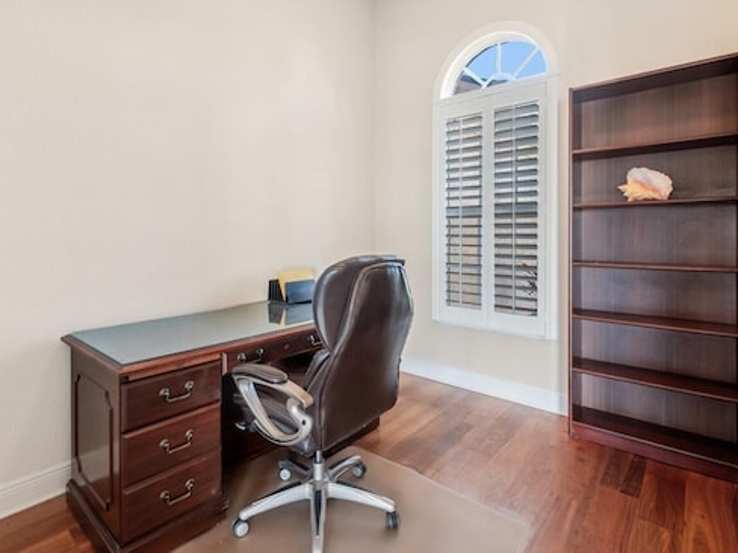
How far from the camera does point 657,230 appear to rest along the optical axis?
236cm

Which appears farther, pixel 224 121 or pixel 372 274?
pixel 224 121

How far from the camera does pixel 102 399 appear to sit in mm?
1466

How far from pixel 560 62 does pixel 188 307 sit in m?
2.72

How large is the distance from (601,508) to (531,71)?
261cm

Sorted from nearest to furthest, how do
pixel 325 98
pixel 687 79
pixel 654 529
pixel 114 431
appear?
pixel 114 431
pixel 654 529
pixel 687 79
pixel 325 98

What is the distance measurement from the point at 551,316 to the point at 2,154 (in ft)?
9.93

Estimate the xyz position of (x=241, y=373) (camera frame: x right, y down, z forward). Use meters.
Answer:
(-0.46, 0.35, 1.42)

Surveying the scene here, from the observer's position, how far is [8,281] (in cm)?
159

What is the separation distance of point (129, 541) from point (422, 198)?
2.82 m

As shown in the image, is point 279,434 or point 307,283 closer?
point 279,434

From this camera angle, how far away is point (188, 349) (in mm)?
1534

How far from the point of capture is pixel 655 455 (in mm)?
2204

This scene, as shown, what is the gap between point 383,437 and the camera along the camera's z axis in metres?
2.41

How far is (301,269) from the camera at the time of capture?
2.71m

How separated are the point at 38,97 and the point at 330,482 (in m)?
2.05

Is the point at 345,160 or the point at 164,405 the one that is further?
the point at 345,160

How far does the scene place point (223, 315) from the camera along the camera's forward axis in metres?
2.19

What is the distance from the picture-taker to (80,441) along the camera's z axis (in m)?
1.68

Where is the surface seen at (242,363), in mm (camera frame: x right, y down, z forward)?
(-532, 361, 1664)

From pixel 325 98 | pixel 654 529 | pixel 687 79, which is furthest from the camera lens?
pixel 325 98

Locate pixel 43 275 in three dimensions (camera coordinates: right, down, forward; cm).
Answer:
(-143, 0, 168)

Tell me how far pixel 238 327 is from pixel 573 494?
1.72 meters
